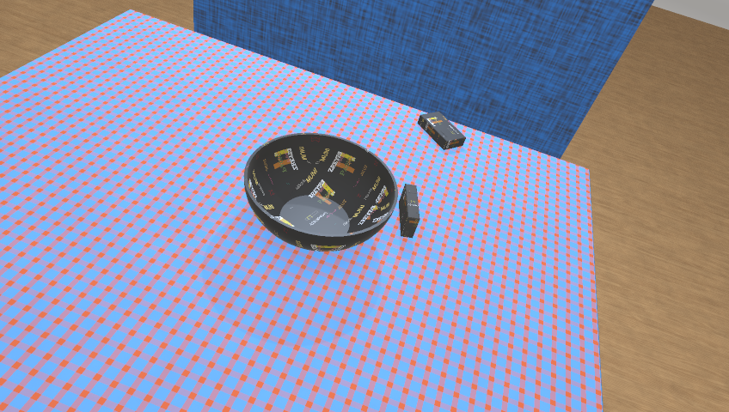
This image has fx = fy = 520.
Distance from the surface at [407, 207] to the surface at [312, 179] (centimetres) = 13.0 centimetres
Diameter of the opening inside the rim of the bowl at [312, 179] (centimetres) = 17.3 centimetres
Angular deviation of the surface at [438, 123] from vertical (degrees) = 90°
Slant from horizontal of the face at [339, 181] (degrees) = 45°
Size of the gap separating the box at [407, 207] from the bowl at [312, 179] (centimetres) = 2.8 centimetres
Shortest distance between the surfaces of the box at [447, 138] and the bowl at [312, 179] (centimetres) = 19.1 centimetres
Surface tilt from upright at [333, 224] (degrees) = 90°
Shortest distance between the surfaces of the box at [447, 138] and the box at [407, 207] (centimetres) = 15.4 centimetres
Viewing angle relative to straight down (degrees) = 48°
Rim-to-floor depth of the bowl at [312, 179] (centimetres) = 6.7 centimetres
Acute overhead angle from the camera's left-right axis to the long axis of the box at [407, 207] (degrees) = 90°
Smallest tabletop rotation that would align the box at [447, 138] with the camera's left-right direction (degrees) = 59°
